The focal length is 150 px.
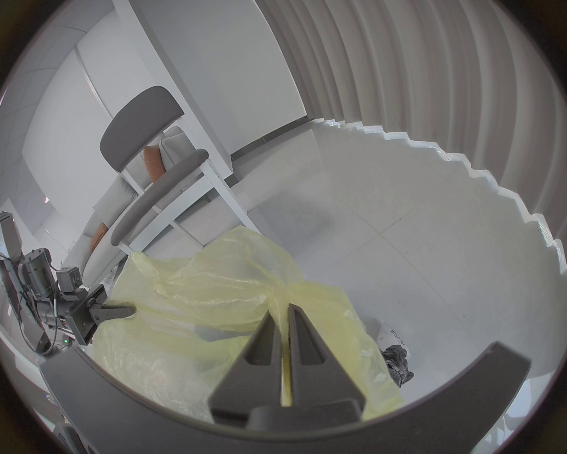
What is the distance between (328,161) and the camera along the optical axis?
2.997 feet

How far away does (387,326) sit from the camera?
0.308 metres

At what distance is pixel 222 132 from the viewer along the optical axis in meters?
1.504

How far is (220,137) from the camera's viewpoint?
1531 millimetres

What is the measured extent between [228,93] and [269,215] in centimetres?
154.6

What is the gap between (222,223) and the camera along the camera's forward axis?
0.929 meters

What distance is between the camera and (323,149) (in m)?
1.050

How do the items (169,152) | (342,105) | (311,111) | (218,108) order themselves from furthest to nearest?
1. (311,111)
2. (218,108)
3. (342,105)
4. (169,152)

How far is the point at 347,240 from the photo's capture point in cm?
52.0

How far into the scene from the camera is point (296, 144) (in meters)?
1.326

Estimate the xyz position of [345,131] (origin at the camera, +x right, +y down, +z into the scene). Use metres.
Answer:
(0.543, -0.834, 1.144)

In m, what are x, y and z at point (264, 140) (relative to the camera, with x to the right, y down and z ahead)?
(-0.230, -1.068, 1.722)

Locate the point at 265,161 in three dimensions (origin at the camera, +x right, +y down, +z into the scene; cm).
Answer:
(-15.8, -58.9, 131.1)

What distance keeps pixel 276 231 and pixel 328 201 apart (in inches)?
10.78

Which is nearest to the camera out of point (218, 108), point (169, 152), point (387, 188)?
point (387, 188)

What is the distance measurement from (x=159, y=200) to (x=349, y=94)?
4.770 ft

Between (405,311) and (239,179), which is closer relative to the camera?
(405,311)

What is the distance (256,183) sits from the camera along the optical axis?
1087mm

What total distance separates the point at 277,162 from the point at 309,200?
24.80 inches

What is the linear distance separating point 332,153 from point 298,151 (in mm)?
349

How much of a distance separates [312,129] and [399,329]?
1.743 m

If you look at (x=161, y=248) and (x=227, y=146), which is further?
(x=227, y=146)

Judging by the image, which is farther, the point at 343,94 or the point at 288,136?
the point at 288,136
